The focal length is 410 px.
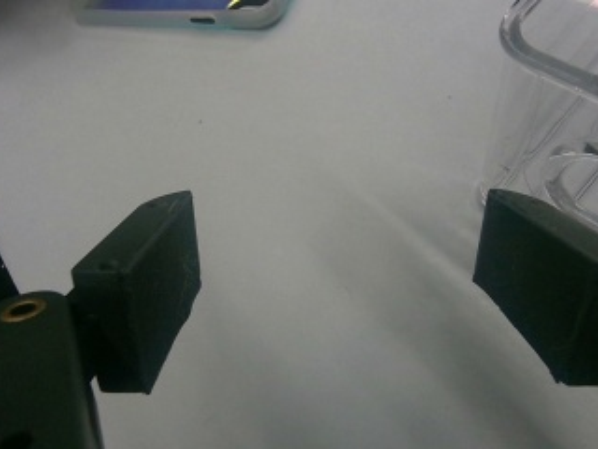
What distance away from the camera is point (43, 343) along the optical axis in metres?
0.062

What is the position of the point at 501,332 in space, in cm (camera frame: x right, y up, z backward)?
(6.1, -3.3, -12.1)

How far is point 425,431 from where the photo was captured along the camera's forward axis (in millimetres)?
117

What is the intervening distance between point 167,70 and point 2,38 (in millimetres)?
153

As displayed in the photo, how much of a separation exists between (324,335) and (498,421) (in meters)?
0.057

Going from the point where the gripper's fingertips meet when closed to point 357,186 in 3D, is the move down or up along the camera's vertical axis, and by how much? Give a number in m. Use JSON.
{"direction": "up", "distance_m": 0.021}

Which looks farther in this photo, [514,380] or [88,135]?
[88,135]

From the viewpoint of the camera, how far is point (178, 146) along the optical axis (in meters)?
0.191

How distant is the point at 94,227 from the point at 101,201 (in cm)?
1.3

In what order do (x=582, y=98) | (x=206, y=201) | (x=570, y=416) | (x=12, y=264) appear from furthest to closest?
(x=12, y=264)
(x=206, y=201)
(x=582, y=98)
(x=570, y=416)

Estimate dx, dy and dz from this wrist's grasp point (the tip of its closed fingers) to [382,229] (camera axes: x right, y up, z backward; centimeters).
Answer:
(1.8, 0.5, -3.3)

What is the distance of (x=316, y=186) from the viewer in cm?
16.1

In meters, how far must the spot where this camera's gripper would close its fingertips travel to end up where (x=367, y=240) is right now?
0.036

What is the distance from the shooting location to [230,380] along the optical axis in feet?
0.462

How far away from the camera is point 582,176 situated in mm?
130

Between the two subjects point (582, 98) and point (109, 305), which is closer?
point (109, 305)

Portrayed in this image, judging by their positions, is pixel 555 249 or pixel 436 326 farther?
pixel 436 326

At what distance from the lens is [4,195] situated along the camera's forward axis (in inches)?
8.48

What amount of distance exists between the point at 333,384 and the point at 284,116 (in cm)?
11.2

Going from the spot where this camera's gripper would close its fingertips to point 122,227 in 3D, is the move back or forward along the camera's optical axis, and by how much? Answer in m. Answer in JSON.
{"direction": "back", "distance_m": 0.028}

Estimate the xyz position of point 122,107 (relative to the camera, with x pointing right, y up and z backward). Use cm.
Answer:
(-9.2, 6.1, -21.4)

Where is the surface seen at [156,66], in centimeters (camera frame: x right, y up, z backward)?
(-7.7, 8.5, -21.9)

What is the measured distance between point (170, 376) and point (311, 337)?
0.054 metres

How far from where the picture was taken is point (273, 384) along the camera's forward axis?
136 millimetres

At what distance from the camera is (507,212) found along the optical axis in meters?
0.085

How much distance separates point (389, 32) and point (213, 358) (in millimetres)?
155

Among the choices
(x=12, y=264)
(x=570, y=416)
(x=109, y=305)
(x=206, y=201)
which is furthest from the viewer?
(x=12, y=264)
